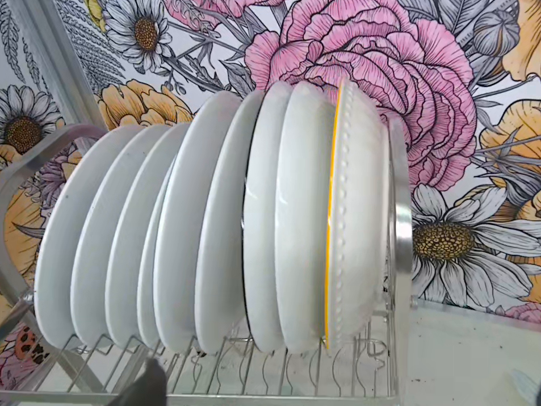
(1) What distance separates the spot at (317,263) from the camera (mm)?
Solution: 223
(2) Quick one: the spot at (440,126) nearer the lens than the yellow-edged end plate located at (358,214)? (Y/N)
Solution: N
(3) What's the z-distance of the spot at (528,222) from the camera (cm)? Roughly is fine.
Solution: 50
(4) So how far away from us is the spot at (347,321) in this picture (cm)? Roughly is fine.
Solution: 25
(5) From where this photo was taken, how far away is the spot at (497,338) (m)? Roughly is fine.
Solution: 0.57
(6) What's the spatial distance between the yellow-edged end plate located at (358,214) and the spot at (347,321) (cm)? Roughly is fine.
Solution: 7
